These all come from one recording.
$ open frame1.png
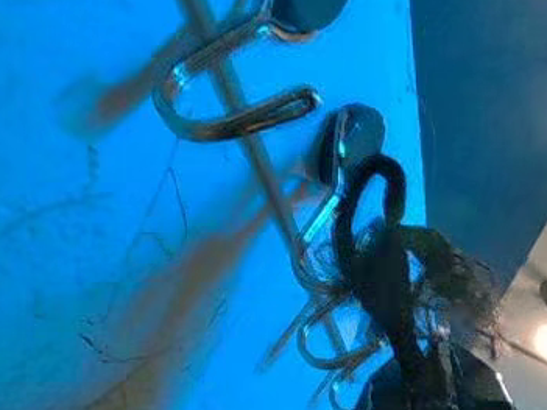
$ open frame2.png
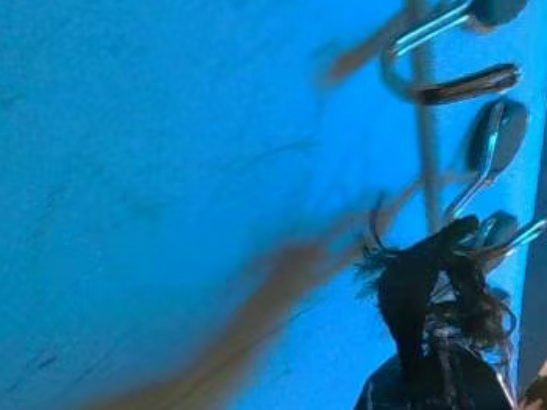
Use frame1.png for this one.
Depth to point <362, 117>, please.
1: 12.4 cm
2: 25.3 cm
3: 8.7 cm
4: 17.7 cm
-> 1
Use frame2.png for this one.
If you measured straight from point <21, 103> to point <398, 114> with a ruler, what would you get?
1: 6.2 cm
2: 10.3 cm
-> 1
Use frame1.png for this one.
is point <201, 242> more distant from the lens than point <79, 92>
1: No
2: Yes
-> 2
